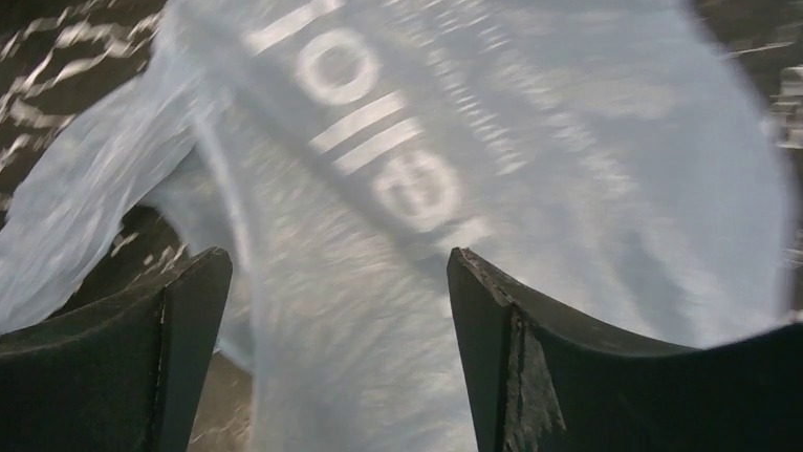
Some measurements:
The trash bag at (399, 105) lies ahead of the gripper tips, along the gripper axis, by 0.11 metres.
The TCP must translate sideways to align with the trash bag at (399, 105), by 0.03 metres right.
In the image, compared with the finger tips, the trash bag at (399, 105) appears higher.
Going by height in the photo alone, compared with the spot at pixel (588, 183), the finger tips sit lower.
